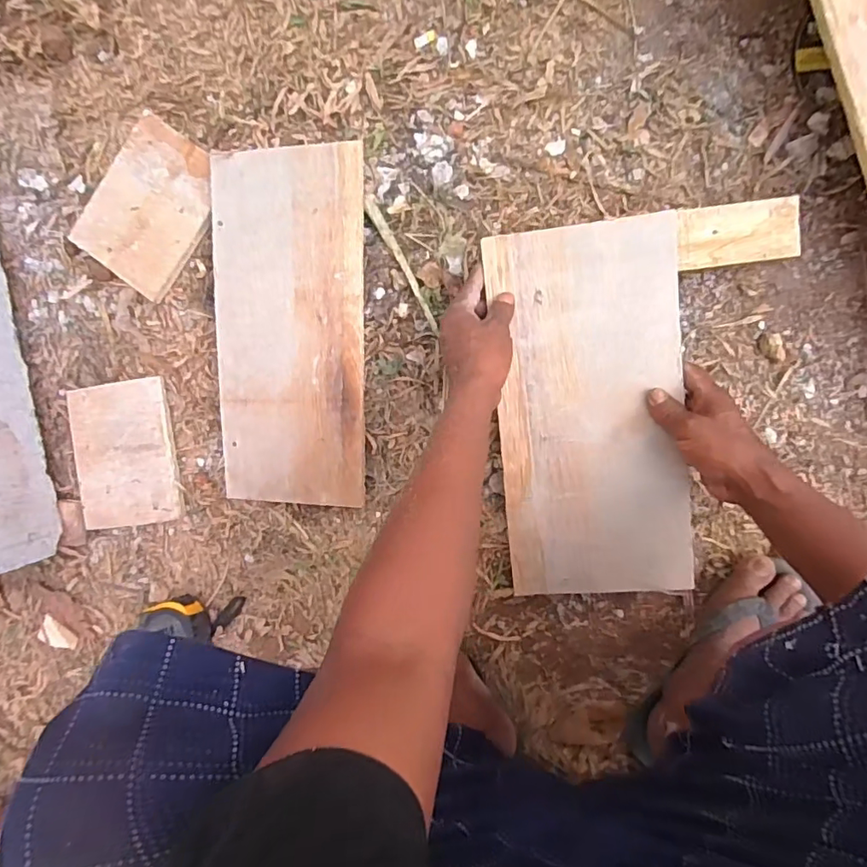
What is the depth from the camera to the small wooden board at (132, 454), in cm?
66.1
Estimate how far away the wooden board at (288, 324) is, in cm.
59.4
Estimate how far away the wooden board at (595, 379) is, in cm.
53.2
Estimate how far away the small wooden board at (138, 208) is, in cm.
62.7
